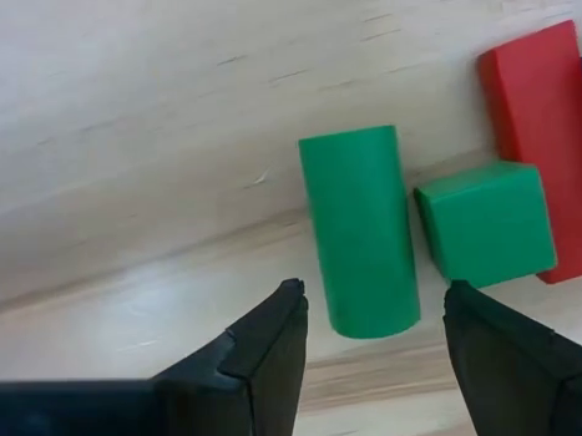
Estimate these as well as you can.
Q1. Panning a tight window horizontally from the green cube at (485, 223) toward the green cylinder at (359, 231): is that a pan to the left or right?
A1. left

Q2. If the gripper is at the image centre, which way, left or right, must it move in the image to reach the green cube at (485, 223)?
A2. right

